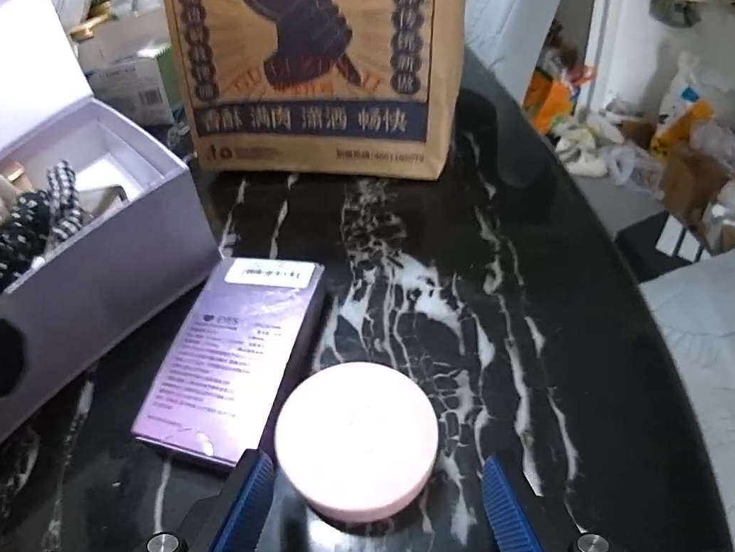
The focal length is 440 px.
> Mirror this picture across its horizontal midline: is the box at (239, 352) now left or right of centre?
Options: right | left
left
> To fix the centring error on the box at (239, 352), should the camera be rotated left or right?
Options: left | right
left
